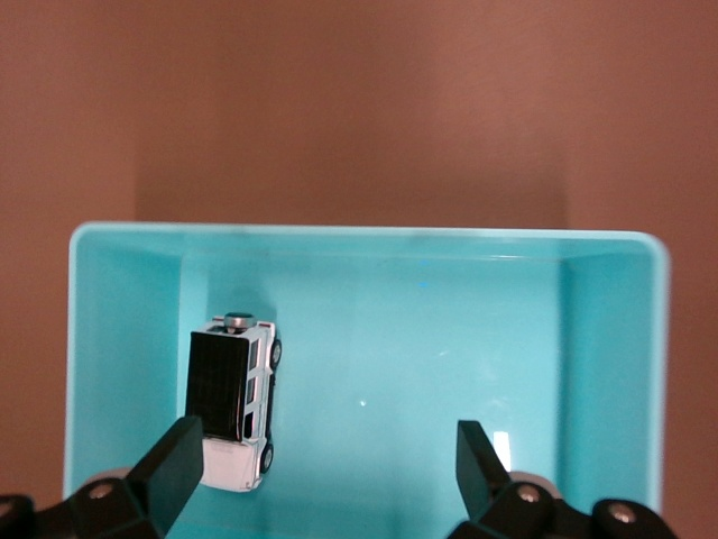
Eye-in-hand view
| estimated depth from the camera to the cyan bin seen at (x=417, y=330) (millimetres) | 292 |
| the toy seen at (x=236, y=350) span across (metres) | 0.056 |
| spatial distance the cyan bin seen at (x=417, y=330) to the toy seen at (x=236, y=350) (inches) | 4.6 |
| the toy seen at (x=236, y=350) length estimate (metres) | 0.115 |
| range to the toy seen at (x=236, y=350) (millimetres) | 265 |
